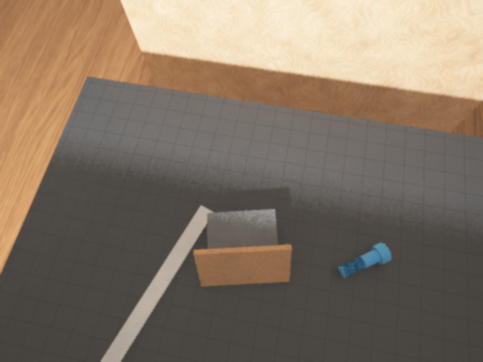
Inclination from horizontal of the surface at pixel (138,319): 0°
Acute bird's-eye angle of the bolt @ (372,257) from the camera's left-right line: 24°
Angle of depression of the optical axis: 68°
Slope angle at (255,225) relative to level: 0°
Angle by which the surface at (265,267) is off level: 66°
